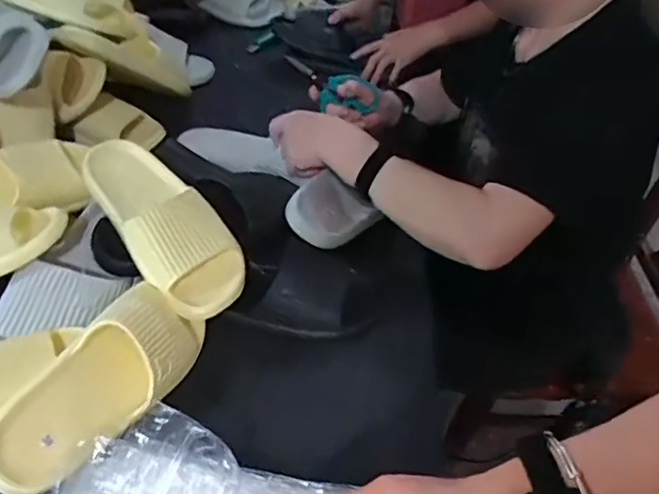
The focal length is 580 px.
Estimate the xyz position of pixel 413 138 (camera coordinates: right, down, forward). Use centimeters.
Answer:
(14.6, -18.9, 100.2)

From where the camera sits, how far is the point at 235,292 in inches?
24.39

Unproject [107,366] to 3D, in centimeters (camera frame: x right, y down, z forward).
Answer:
(-21.3, 11.4, 55.1)

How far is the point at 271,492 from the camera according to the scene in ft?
1.596

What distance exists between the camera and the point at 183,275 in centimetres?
59.8

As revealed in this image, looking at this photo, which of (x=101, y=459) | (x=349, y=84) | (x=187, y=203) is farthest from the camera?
(x=349, y=84)

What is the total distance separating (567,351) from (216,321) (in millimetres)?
606

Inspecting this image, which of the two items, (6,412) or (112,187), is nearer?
(6,412)

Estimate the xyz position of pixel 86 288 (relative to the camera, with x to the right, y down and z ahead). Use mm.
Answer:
(-257, 44, 608)

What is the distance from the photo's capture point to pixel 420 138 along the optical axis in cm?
100.5

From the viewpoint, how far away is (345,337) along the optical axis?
673 millimetres

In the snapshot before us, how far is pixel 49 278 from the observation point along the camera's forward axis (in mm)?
597

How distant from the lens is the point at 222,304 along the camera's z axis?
0.613 metres

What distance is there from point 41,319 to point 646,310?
1097 millimetres

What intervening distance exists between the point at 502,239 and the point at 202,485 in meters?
0.404

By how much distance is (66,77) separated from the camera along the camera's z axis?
2.858 ft

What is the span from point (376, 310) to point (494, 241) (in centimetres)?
16.8

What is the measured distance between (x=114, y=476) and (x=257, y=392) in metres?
0.229

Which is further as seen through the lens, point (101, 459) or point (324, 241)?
point (324, 241)

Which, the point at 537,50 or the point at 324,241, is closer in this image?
the point at 324,241

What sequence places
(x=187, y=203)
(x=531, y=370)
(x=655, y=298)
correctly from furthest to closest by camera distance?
(x=655, y=298)
(x=531, y=370)
(x=187, y=203)

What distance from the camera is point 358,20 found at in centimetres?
141.4

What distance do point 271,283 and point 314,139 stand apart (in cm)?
19.9
